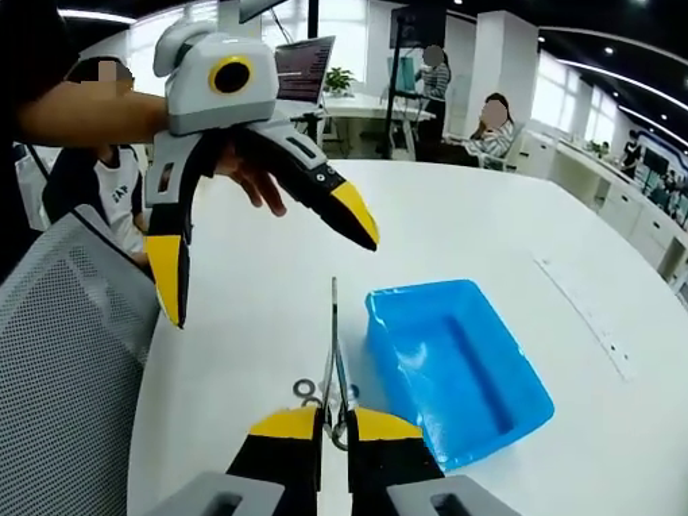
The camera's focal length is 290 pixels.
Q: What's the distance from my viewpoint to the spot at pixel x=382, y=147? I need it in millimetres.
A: approximately 2386 millimetres
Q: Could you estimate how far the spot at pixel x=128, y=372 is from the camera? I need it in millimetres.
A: approximately 222 millimetres
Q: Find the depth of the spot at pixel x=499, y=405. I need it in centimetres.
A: approximately 21.1 centimetres
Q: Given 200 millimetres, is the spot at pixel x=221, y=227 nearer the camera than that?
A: no
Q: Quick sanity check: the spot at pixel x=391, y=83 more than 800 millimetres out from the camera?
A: yes
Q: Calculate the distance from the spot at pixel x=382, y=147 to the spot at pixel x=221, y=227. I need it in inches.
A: approximately 87.5 inches
